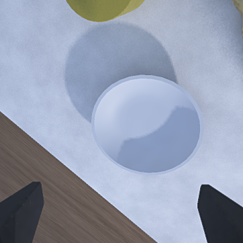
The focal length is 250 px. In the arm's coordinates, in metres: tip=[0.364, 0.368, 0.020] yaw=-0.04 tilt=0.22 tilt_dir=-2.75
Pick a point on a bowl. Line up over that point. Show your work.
Bowl: pixel (147, 125)
Where the gripper would land: (147, 107)
Error right in the image ≈ 0.002 m
Error up in the image ≈ -0.019 m
Image right, in the arm's axes = (cos(yaw), sin(yaw)) = (cos(-0.04), sin(-0.04)) = (0.999, -0.040)
Image up, in the arm's axes = (-sin(yaw), cos(yaw)) = (0.040, 0.999)
Move = error right × image right + error up × image up = 0.002 × (0.999, -0.040) + (-0.019) × (0.040, 0.999) = (0.001, -0.019) m
Goal = tip + move = (0.364, 0.368) + (0.001, -0.019) = (0.365, 0.349) m
Distance to move = √(0.001² + (-0.019)²) = 0.019 m
Lined up already (within 0.02 m)? 0.019 < 0.02, so yes
